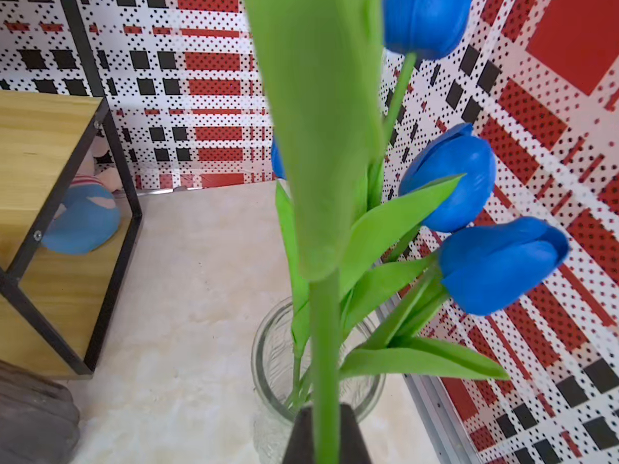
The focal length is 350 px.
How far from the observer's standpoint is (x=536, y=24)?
0.27 meters

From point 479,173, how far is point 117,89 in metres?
0.47

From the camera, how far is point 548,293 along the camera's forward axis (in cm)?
28.5

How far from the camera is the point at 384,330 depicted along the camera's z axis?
17.9cm

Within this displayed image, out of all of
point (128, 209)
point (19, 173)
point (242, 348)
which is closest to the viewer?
point (19, 173)

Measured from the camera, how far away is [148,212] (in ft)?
1.67

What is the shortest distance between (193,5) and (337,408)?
1.521 ft

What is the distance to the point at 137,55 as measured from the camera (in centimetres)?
43.4

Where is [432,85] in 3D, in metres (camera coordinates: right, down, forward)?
(0.141, -0.155, 0.391)

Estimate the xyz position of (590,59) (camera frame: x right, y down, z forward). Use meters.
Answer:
(0.194, -0.111, 0.232)

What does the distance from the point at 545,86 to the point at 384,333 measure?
230 millimetres

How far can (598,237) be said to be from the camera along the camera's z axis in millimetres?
243

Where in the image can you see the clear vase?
[265,361]

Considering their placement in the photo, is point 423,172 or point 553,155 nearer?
point 423,172

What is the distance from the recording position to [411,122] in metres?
0.44

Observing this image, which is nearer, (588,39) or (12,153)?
(588,39)

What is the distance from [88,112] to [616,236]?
1.491ft

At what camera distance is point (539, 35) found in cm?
26.5
